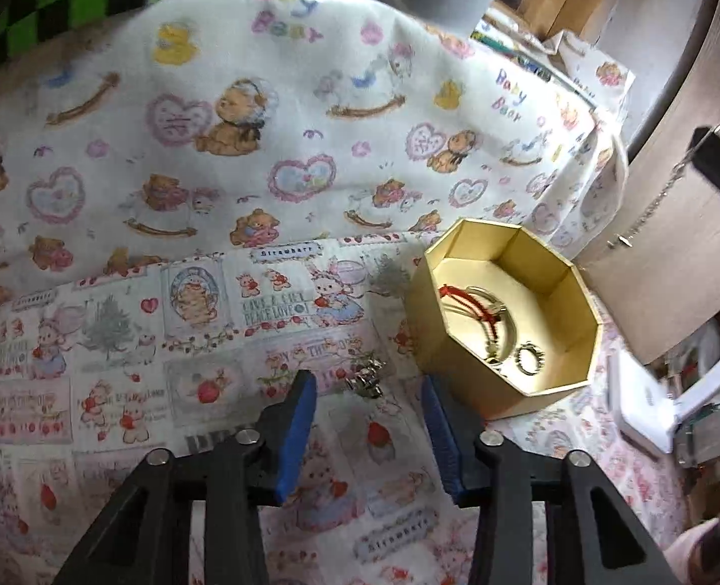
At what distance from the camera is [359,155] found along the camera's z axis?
0.506 feet

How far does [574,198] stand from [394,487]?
284mm

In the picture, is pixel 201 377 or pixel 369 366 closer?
pixel 201 377

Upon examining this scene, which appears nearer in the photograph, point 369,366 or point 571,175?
point 369,366

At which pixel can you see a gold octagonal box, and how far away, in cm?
(544, 285), 20.6 cm

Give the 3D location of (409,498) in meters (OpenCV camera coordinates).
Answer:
(0.023, 0.095, 0.120)

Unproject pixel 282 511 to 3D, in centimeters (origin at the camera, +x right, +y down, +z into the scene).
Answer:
(-3.3, 9.3, 10.4)

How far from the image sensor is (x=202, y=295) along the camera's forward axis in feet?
0.498

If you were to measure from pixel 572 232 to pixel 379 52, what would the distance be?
347mm

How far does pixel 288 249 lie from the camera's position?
184mm

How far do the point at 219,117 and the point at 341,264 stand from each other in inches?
4.47

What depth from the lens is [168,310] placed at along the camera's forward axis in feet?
0.461

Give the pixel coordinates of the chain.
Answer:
[660, 200]

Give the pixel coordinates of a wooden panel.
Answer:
(680, 245)

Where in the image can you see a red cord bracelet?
(469,305)

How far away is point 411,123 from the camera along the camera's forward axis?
0.483 ft

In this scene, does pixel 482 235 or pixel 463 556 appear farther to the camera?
pixel 482 235

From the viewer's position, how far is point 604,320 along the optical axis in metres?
0.274

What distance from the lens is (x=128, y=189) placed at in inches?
4.32

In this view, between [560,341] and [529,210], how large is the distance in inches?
5.60

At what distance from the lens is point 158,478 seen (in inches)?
2.11
